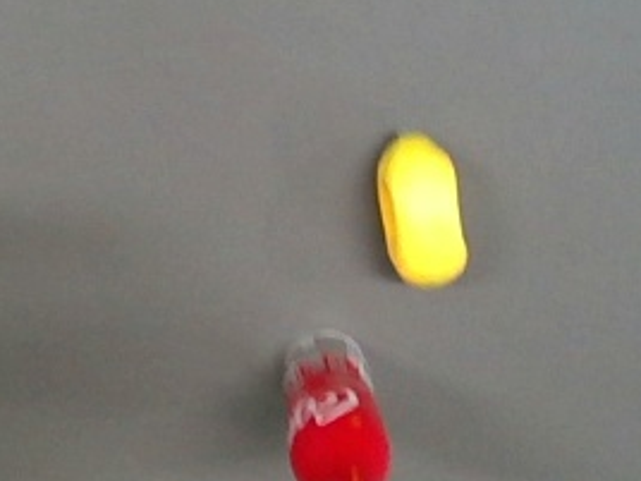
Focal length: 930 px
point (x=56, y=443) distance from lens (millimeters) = 582
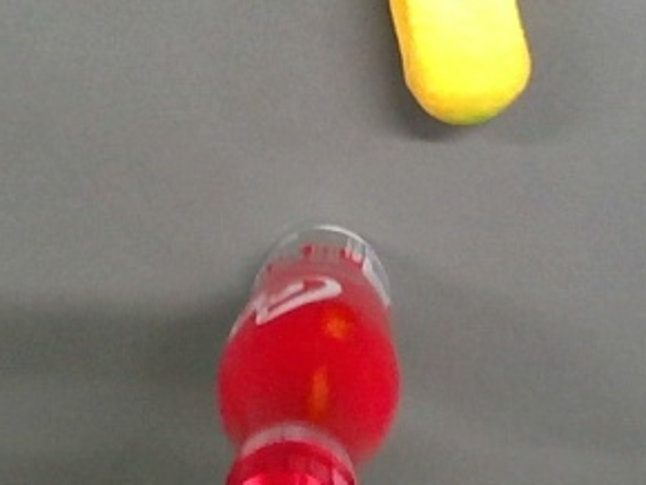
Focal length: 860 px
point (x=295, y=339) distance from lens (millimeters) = 220
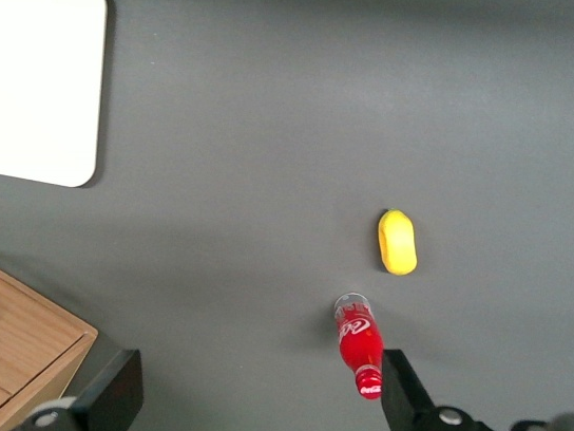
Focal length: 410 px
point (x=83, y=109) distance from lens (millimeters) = 538
